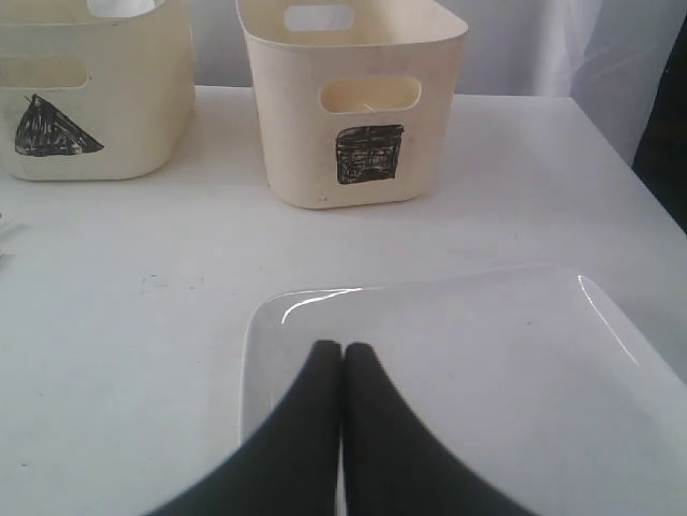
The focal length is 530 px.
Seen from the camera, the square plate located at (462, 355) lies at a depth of 34.1 cm.
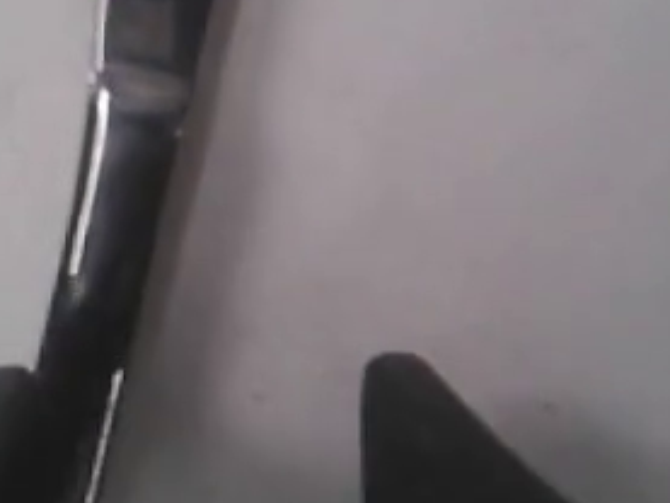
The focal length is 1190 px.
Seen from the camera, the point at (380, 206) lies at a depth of 13.0 cm.
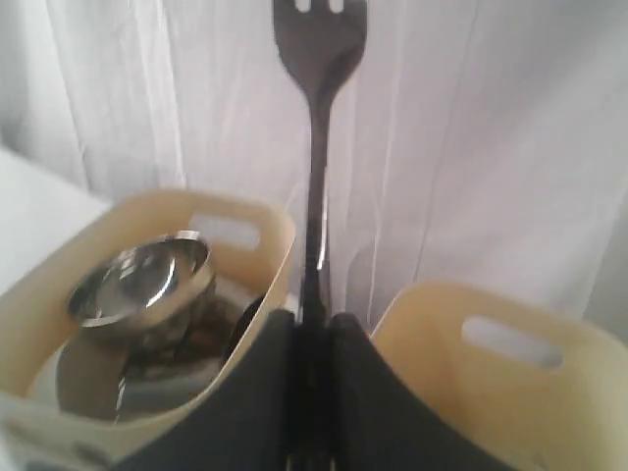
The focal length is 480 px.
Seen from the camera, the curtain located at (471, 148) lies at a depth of 46.3 cm.
